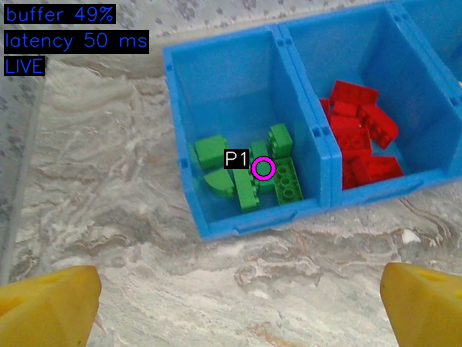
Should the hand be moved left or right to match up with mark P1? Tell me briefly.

My answer: right.

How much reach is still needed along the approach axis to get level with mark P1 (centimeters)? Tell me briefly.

26.7 cm more.

